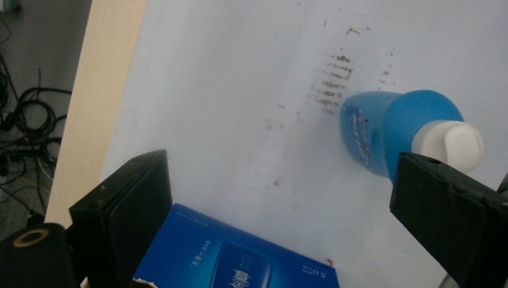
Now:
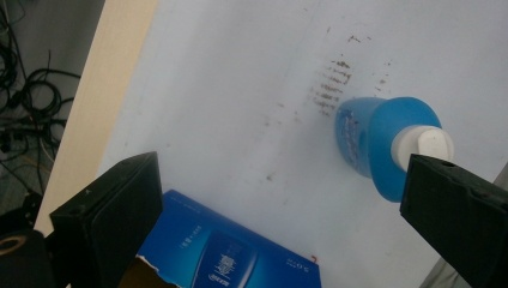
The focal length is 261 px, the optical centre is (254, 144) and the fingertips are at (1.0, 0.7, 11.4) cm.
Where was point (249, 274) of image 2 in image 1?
[266, 286]
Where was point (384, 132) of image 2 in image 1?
[402, 129]
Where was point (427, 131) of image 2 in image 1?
[454, 128]
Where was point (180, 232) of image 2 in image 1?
[188, 249]
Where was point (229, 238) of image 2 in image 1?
[240, 250]
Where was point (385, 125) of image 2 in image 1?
[402, 122]
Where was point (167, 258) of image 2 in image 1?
[178, 280]
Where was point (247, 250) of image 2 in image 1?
[260, 261]
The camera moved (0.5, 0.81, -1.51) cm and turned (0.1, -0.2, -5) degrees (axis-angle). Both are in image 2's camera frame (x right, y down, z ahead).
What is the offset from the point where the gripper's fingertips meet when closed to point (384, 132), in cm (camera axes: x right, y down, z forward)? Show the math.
Match in image 1: (402, 129)
Lens distortion: small
Corrected for the turn = (402, 129) rotated by (-0.1, 0.2, 5) degrees = (404, 142)
Shift in x = 404 − 384 = 20 px
Pixels from centre = 404 − 254 = 150 px
Depth = (focal length × move right − pixels from centre × move ahead) / shift = (261 × 0.5 − 150 × (-1.51)) / 20 = (130.5 − (-226.5)) / 20 = 357 / 20 = 17.9 cm
Right of the camera = (x − centre x) × depth / focal length = (384 − 254) × 17.9 / 261 = 8.9 cm
Down from the camera = (y − centre y) × depth / focal length = (132 − 144) × 17.9 / 261 = -0.8 cm
From the fingertips = (right, down, depth) − fingertips = (8.9, -0.8, 17.9) − (1.0, 0.7, 11.4) = (7.9, -1.5, 6.5) cm
If I closed now, would that point be between the fingertips? no
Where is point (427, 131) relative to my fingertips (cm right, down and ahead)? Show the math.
Match in image 1: (454, 128)
Lens distortion: small
Corrected for the turn = (454, 128) rotated by (-0.1, 0.2, 5) degrees = (456, 146)
Shift in x = 456 − 427 = 29 px
Pixels from centre = 456 − 254 = 202 px
Depth = (focal length × move right − pixels from centre × move ahead) / shift = (261 × 0.5 − 202 × (-1.51)) / 29 = (130.5 − (-305.02)) / 29 = 435.52 / 29 = 15.0 cm
Right of the camera = (x − centre x) × depth / focal length = (427 − 254) × 15.0 / 261 = 9.9 cm
Down from the camera = (y − centre y) × depth / focal length = (131 − 144) × 15.0 / 261 = -0.7 cm
From the fingertips = (right, down, depth) − fingertips = (9.9, -0.7, 15.0) − (1.0, 0.7, 11.4) = (8.9, -1.4, 3.6) cm
If I closed now, would that point be between the fingertips? no
